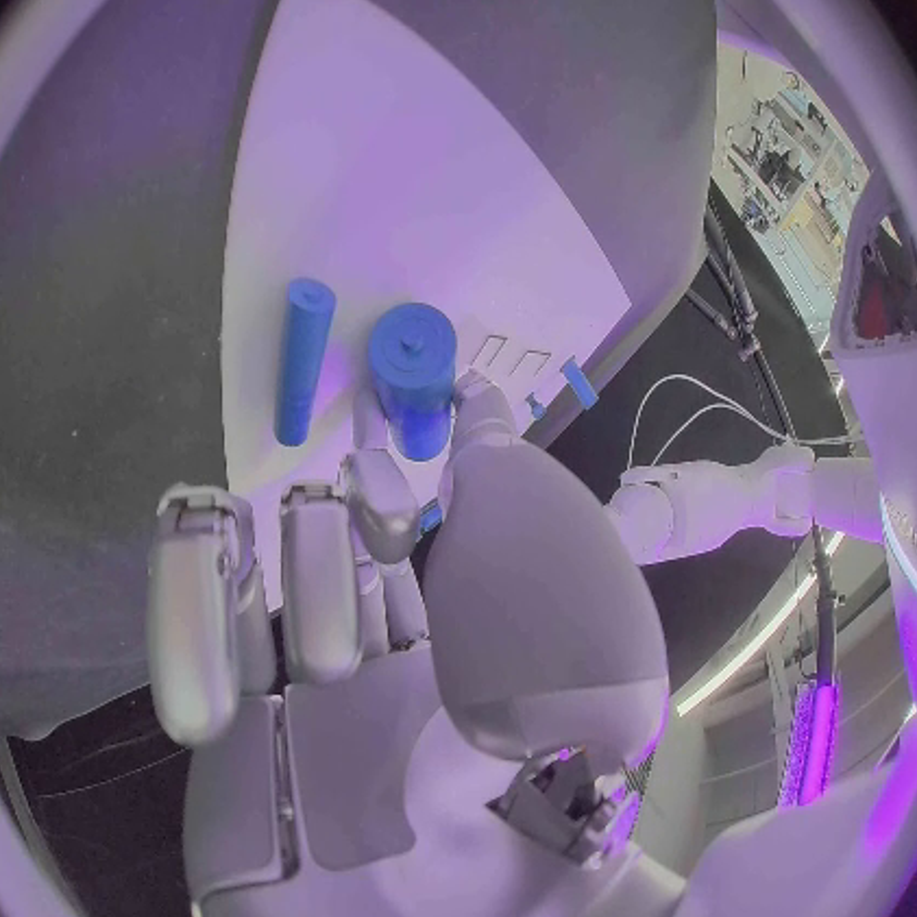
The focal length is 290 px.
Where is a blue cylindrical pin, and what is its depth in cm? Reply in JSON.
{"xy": [310, 306], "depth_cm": 6.9}
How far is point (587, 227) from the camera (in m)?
0.132
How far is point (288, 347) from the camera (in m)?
0.074
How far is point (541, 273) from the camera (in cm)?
14.1
